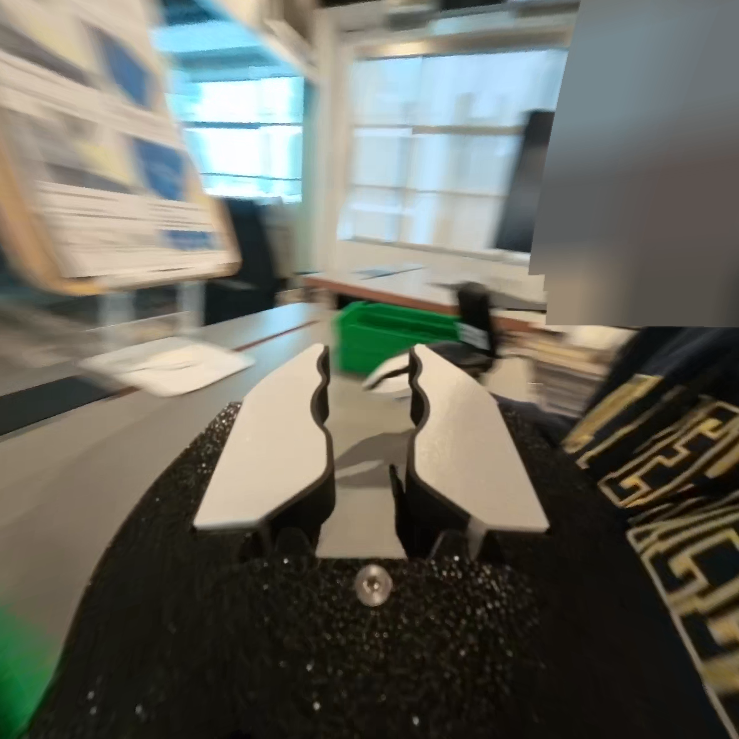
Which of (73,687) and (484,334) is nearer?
(73,687)

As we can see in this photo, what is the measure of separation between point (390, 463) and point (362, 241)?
4.496 m

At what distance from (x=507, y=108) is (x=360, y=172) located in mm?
1839

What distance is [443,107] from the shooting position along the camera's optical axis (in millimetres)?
3602

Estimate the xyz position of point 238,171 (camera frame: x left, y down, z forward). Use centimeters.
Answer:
(196.2, -295.1, 462.9)

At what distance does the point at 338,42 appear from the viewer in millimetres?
3561

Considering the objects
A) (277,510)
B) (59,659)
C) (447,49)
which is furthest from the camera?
(447,49)

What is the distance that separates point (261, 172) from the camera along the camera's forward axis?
14.798ft

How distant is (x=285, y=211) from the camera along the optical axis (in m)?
4.205

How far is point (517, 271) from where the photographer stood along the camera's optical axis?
3.744 metres

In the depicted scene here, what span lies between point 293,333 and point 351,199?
425.5 cm

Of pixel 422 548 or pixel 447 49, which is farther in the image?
pixel 447 49

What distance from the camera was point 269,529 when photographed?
63 mm

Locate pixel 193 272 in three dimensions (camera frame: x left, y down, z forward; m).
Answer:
(0.299, -0.164, 0.525)

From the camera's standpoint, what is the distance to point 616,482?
0.645ft

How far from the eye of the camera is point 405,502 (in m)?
0.344

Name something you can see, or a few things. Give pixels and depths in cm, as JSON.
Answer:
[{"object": "grey table", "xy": [100, 460], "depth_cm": 34.5}]

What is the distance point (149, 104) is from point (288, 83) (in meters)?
4.724
